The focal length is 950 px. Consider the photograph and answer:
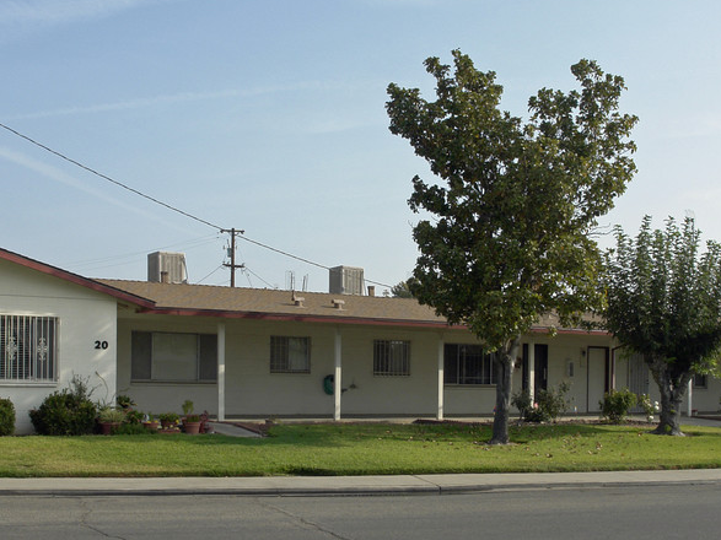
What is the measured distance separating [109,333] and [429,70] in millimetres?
9088

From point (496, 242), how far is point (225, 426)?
25.1 ft

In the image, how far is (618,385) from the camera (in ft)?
105

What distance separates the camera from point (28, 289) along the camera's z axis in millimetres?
20124

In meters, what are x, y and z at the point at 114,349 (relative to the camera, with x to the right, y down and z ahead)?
(-5.41, 1.75, 20.77)

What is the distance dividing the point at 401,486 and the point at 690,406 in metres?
19.8

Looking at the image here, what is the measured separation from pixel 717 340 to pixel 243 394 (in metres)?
12.4

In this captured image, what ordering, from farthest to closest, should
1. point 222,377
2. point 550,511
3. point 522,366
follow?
point 522,366 > point 222,377 > point 550,511

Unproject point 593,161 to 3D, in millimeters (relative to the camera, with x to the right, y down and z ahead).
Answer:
(5117, -2368, 21301)

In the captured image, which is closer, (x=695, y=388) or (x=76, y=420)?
(x=76, y=420)

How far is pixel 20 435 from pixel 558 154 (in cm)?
1272

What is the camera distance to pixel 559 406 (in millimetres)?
27261

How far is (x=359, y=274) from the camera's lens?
111 ft

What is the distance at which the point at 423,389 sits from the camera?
28272mm

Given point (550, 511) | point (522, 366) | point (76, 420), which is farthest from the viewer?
point (522, 366)

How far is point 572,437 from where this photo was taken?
22.9 meters

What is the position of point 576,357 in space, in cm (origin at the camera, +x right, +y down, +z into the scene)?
(703, 288, 3116)

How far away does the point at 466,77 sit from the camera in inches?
820

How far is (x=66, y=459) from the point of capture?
15.7m

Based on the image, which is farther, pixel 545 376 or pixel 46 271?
pixel 545 376

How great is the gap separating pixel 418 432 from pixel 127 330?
7.79m

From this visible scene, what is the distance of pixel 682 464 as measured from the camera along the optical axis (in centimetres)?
1913

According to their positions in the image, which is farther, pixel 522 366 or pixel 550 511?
pixel 522 366
